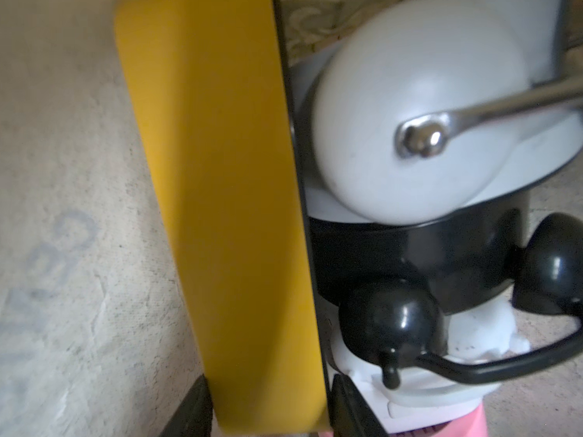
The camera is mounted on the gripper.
(1) Is the distance from the camera to the point at (488, 208) greater than the distance to the white alarm clock seen at (417, 123)?
A) No B) Yes
Solution: B) Yes
(2) Is the distance from the camera to the point at (380, 208) greater than the distance to the point at (378, 246)?
A) No B) Yes
Solution: A) No
(3) Give me the depth of the yellow slab seen at (227, 211).
A) 4.1cm B) 7.0cm
Solution: B) 7.0cm
(4) Now find how far the white alarm clock seen at (417, 123) is from the yellow slab seen at (227, 211).
A) 5.0cm B) 9.9cm
Solution: A) 5.0cm
(5) What's the spatial distance between the point at (198, 198) and the point at (334, 180)?
A) 11.4cm B) 3.6cm C) 6.4cm
Solution: B) 3.6cm
(6) Depth estimate for the point at (250, 350), please.
A) 7.9cm B) 4.4cm
Solution: A) 7.9cm
(7) I want to know how far the point at (214, 111) is from the camera.
A) 12.8cm B) 25.4cm C) 6.4cm D) 50.4cm
Solution: C) 6.4cm
(8) So how far away from us is the point at (198, 198) in this picture?
A) 13.8cm B) 6.9cm C) 27.5cm D) 55.0cm
Solution: B) 6.9cm
